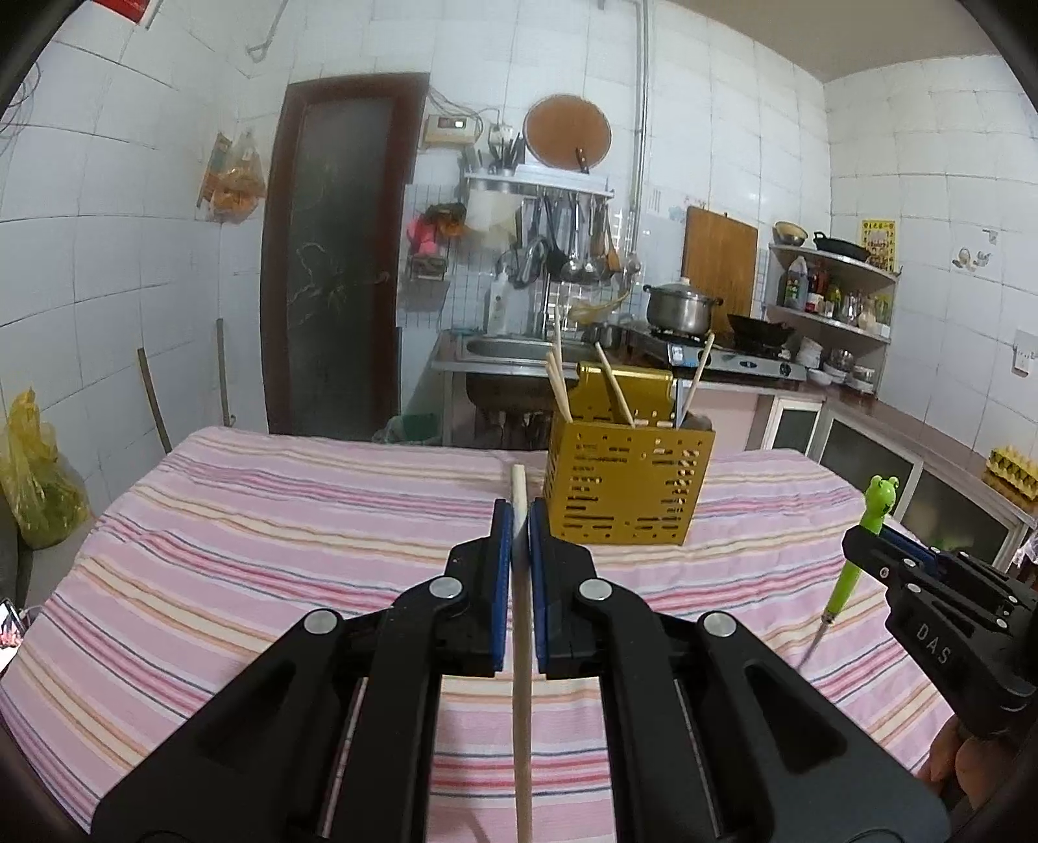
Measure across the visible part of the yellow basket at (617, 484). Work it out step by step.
Physical span ~ 18.4 cm
Edges: (618, 544), (641, 369)
Span in the image = sqrt((641 - 618)**2 + (544 - 369)**2) = 177 px
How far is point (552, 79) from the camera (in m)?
1.273
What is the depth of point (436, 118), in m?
1.260
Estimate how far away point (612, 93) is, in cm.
132.0
